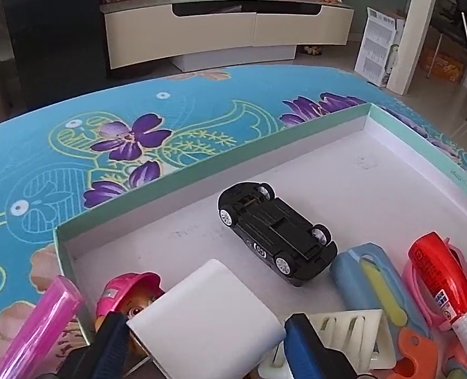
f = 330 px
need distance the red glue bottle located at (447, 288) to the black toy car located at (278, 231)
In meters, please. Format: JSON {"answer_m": 0.101}
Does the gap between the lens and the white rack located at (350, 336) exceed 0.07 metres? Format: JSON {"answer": true}
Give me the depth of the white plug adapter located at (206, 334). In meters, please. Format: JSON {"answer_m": 0.100}
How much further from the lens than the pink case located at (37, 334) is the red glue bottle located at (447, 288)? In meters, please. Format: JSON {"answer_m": 0.025}
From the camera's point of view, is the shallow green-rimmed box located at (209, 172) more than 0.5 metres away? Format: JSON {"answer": false}
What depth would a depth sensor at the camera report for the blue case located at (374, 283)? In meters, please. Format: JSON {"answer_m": 0.164}
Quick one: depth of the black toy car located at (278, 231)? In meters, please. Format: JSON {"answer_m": 0.176}
